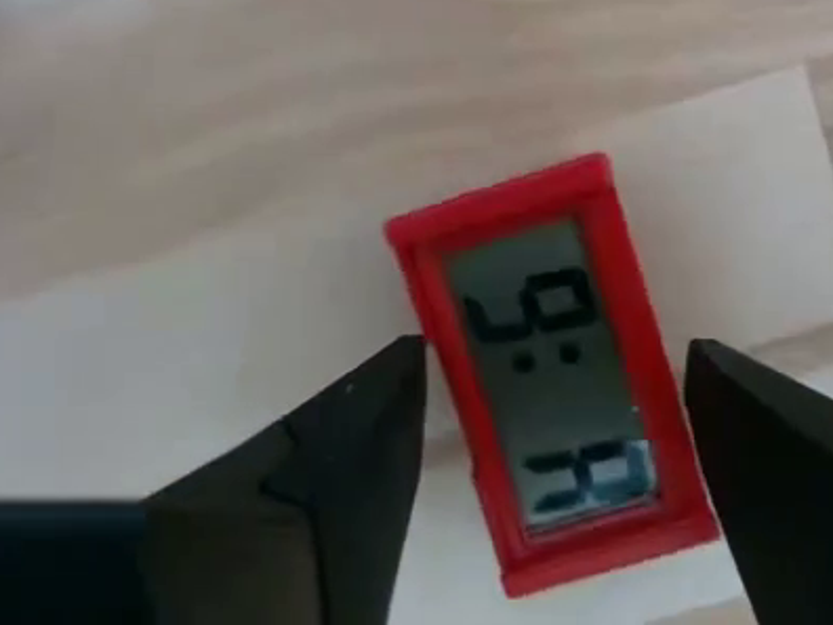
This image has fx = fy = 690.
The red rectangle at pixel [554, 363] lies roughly 1 cm from the fingertips.
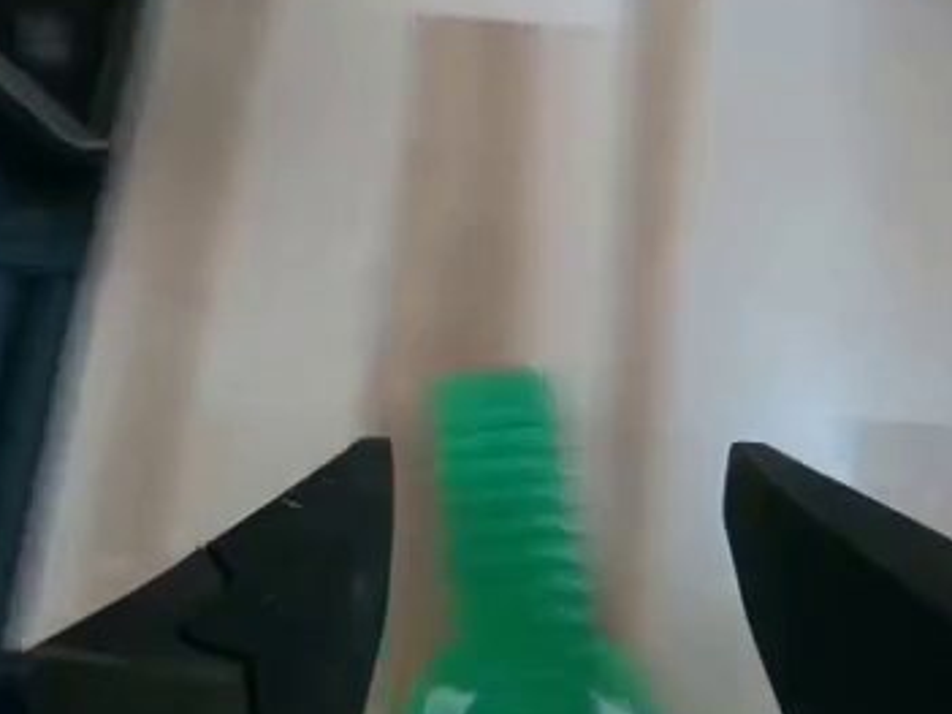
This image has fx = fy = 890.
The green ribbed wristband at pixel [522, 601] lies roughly 3 cm from the fingertips.
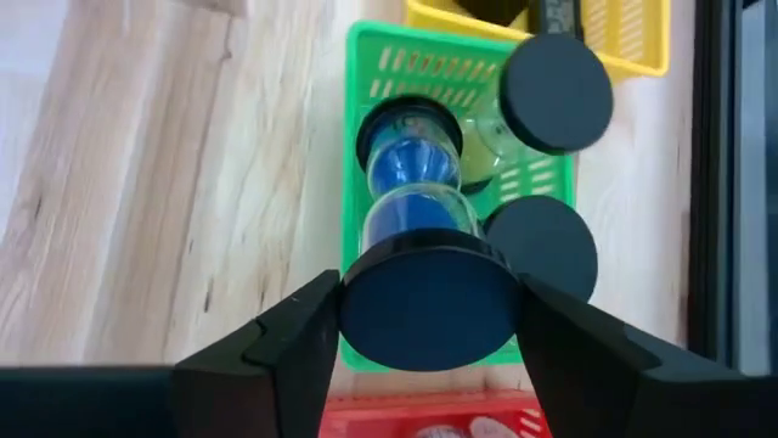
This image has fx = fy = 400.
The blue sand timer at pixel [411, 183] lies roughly 4 cm from the fingertips.
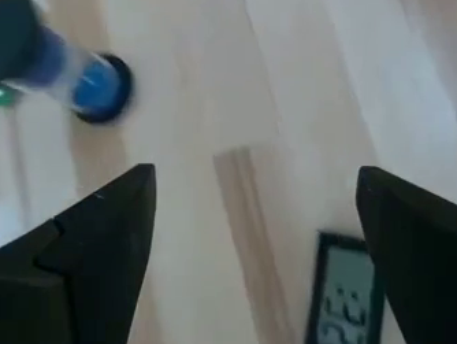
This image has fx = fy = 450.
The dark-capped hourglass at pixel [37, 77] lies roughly 14 cm from the fingertips.
